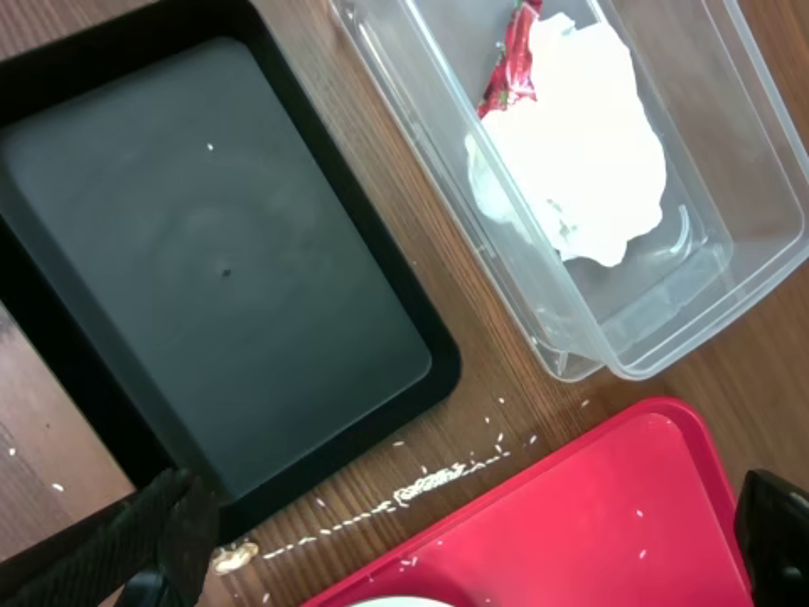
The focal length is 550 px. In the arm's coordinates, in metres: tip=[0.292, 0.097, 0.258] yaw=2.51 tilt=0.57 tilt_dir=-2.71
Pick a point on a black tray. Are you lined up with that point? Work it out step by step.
Black tray: pixel (150, 268)
Going straight down, the gripper lands at: (348, 371)
Offset right in the picture: about -0.115 m
Offset up in the picture: about 0.062 m
Picture right, in the arm's axes = (cos(yaw), sin(yaw)) = (cos(2.51), sin(2.51)) = (-0.807, 0.590)
Picture up, in the arm's axes = (-sin(yaw), cos(yaw)) = (-0.590, -0.807)
Move = offset right * picture right + offset up * picture up = -0.115 * (-0.807, 0.590) + 0.062 * (-0.590, -0.807) = (0.056, -0.118) m
Target = tip + move = (0.292, 0.097) + (0.056, -0.118) = (0.348, -0.021) m
Distance to move = sqrt(0.056^2 + (-0.118)^2) = 0.131 m
Lined up (within 0.02 m)? 0.131 >= 0.02, so no
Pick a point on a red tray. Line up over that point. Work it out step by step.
Red tray: pixel (600, 530)
Going straight down, the gripper lands at: (348, 371)
Offset right in the picture: about 0.185 m
Offset up in the picture: about -0.120 m
Picture right, in the arm's axes = (cos(yaw), sin(yaw)) = (cos(2.51), sin(2.51)) = (-0.807, 0.590)
Picture up, in the arm's axes = (-sin(yaw), cos(yaw)) = (-0.590, -0.807)
Move = offset right * picture right + offset up * picture up = 0.185 * (-0.807, 0.590) + (-0.120) * (-0.590, -0.807) = (-0.078, 0.206) m
Target = tip + move = (0.292, 0.097) + (-0.078, 0.206) = (0.214, 0.303) m
Distance to move = sqrt((-0.078)^2 + 0.206^2) = 0.220 m
Lined up already (within 0.02 m)? 0.220 >= 0.02, so no
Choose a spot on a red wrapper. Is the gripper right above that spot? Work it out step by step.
Red wrapper: pixel (511, 86)
Going straight down, the gripper lands at: (348, 371)
Offset right in the picture: about 0.100 m
Offset up in the picture: about 0.188 m
Picture right, in the arm's axes = (cos(yaw), sin(yaw)) = (cos(2.51), sin(2.51)) = (-0.807, 0.590)
Picture up, in the arm's axes = (-sin(yaw), cos(yaw)) = (-0.590, -0.807)
Move = offset right * picture right + offset up * picture up = 0.100 * (-0.807, 0.590) + 0.188 * (-0.590, -0.807) = (-0.192, -0.093) m
Target = tip + move = (0.292, 0.097) + (-0.192, -0.093) = (0.100, 0.004) m
Distance to move = sqrt((-0.192)^2 + (-0.093)^2) = 0.213 m
Lined up (within 0.02 m)? 0.213 >= 0.02, so no
